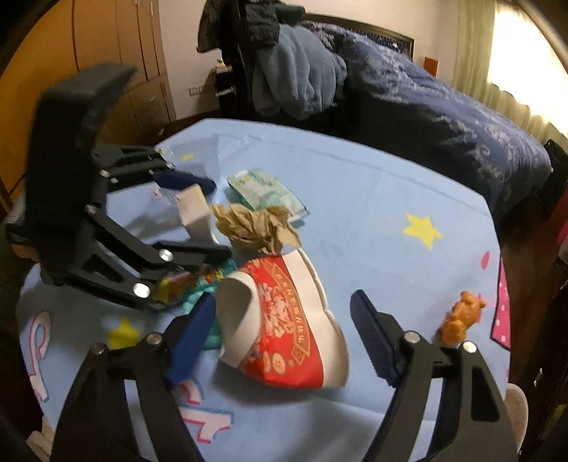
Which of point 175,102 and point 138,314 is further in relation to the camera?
point 175,102

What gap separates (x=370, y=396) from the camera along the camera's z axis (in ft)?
0.330

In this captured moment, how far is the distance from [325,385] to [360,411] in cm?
3.9

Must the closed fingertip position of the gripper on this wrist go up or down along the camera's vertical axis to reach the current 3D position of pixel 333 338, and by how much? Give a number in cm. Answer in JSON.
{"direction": "down", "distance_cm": 2.0}

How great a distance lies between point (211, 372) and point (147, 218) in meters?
0.176

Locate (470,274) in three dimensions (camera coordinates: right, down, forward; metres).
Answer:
(0.180, 0.037, 0.152)

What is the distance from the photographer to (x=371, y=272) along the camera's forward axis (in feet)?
0.531

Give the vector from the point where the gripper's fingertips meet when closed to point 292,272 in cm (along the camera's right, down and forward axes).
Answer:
(0.4, -1.3, 1.3)

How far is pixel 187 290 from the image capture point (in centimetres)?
14.2

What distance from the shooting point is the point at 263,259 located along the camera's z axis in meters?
0.147

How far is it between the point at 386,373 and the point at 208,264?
13.4cm

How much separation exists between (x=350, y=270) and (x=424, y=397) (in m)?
0.124

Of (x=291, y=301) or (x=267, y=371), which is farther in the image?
(x=291, y=301)

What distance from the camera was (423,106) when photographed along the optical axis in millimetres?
430

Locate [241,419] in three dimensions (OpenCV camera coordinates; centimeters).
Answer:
(-2.6, 10.9, 9.4)

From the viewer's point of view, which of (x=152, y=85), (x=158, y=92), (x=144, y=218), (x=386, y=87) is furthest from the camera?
(x=158, y=92)

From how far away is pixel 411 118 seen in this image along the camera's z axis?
1.531ft

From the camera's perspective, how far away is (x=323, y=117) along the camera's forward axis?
0.722 meters

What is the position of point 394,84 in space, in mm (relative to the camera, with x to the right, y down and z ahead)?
(366, -506, 527)

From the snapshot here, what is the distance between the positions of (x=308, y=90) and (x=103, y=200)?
0.650m

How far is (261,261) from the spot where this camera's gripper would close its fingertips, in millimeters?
30

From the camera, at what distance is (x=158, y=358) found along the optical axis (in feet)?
0.199

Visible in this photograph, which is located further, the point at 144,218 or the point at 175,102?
the point at 175,102

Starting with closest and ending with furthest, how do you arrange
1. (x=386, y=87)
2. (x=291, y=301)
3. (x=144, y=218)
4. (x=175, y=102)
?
(x=291, y=301)
(x=144, y=218)
(x=386, y=87)
(x=175, y=102)

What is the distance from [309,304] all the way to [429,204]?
0.642 feet

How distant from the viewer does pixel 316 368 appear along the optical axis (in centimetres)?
9.5

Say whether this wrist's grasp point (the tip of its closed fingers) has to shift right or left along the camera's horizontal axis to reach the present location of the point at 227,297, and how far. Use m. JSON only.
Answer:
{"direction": "left", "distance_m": 0.031}
